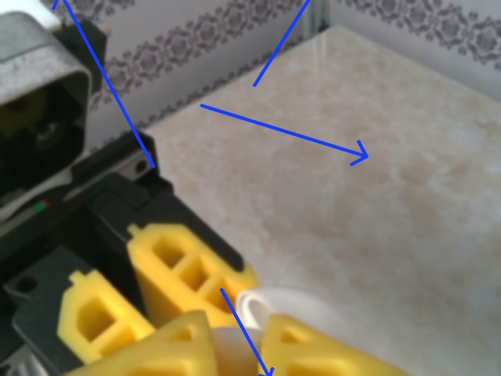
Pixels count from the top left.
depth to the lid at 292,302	10.7cm.
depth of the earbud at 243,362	9.4cm.
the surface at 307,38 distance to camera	87.6cm.
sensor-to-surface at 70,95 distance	9.9cm.
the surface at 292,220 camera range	53.5cm.
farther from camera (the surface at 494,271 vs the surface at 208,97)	The surface at 208,97.
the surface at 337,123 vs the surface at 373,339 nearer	The surface at 373,339.
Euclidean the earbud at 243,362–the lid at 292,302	2.0cm.
